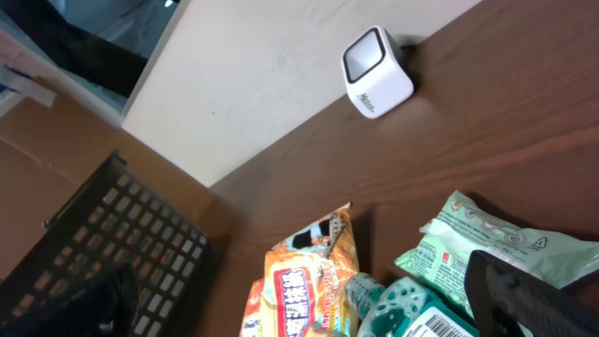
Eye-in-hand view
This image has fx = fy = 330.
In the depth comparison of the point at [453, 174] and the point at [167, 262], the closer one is the point at [453, 174].
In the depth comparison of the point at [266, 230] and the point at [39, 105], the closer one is the point at [266, 230].
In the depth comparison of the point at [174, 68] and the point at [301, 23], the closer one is the point at [301, 23].
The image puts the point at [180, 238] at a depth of 58 centimetres.
